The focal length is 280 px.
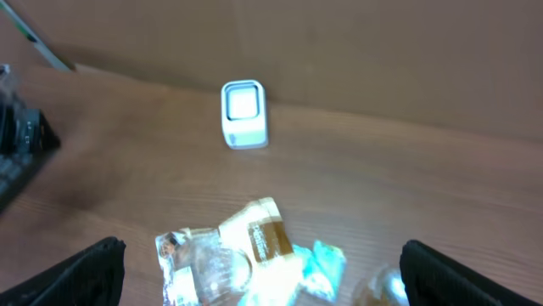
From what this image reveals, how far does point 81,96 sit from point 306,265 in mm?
764

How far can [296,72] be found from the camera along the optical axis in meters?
0.604

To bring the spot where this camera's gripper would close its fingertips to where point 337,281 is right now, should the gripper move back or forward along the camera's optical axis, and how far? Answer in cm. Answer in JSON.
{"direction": "forward", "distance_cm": 33.9}

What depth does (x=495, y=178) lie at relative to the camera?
1.724ft

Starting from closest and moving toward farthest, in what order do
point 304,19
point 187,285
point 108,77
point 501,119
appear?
point 187,285 < point 304,19 < point 501,119 < point 108,77

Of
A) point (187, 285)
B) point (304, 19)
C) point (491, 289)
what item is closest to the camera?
point (491, 289)

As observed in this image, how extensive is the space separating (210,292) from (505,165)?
601 millimetres

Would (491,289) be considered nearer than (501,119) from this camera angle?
Yes

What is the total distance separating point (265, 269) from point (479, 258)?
0.355m

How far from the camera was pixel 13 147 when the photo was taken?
1.801ft

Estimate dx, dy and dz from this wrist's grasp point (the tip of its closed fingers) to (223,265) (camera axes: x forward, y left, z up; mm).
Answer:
(349, 73, -149)

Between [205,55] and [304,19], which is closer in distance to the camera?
[304,19]

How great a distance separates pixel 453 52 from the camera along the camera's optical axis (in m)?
0.462

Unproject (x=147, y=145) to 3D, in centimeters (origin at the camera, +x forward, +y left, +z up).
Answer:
(65.3, 29.0, 1.4)

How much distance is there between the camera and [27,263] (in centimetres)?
52.0

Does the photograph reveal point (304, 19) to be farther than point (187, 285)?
Yes

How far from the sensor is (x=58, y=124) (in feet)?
2.375

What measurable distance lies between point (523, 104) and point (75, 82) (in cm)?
110.2

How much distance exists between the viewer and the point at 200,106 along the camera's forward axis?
71.1cm

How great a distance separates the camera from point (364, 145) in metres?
0.596

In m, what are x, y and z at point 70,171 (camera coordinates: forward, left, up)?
(0.632, 0.459, -0.045)

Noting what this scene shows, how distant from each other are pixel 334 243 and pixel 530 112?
0.443 metres

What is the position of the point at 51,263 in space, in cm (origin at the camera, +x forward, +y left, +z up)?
(51.4, 41.0, -21.1)

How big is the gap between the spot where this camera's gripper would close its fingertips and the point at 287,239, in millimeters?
393

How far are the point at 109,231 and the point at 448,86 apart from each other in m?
0.715

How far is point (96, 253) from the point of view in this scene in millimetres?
80

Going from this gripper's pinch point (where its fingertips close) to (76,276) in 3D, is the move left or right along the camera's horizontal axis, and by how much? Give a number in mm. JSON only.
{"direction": "left", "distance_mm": 50}
